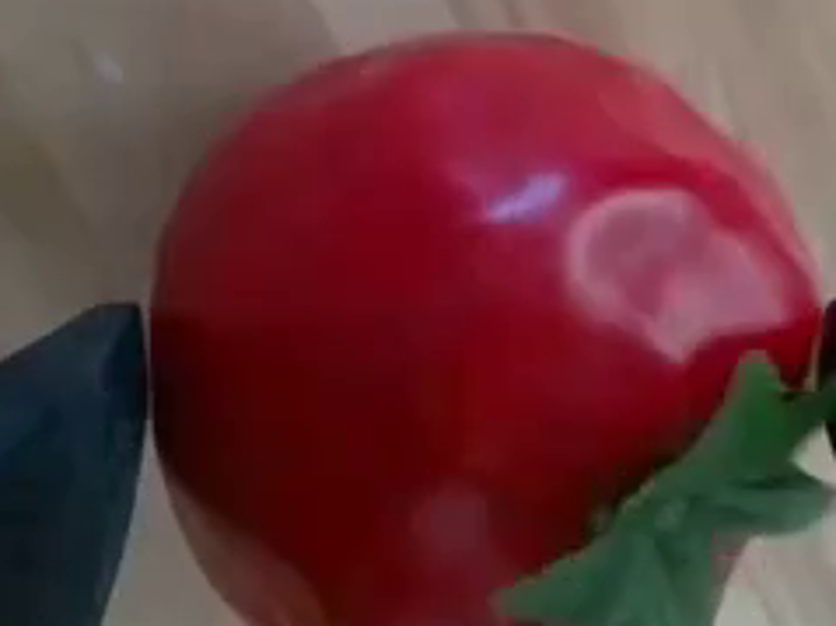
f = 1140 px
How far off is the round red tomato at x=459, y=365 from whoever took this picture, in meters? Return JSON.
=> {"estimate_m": 0.091}
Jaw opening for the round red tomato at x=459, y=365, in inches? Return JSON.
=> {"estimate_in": 2.5}
